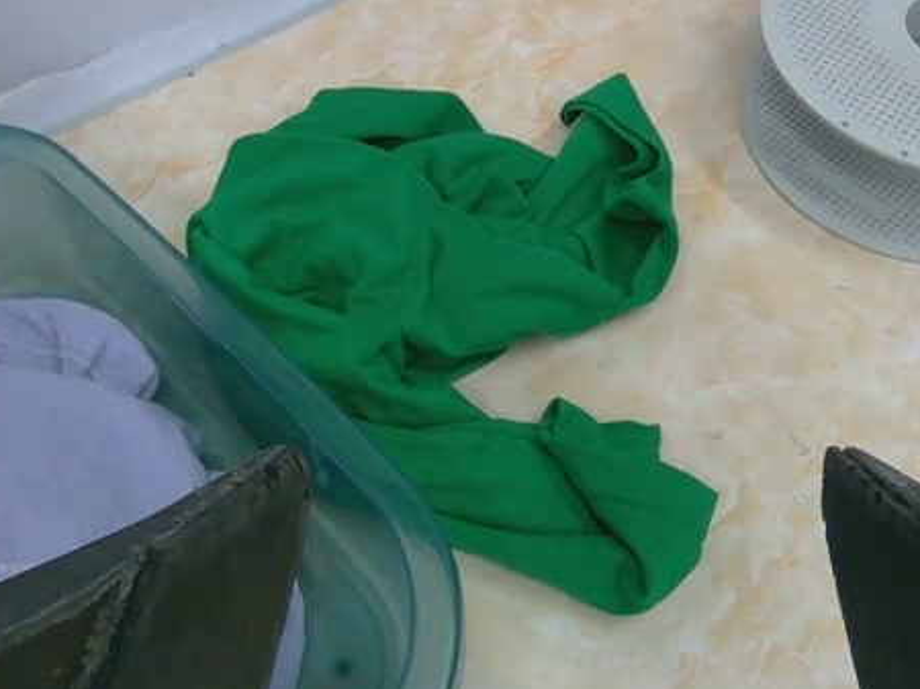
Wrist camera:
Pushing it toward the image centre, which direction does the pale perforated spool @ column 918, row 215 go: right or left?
left
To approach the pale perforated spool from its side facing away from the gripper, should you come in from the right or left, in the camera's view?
right
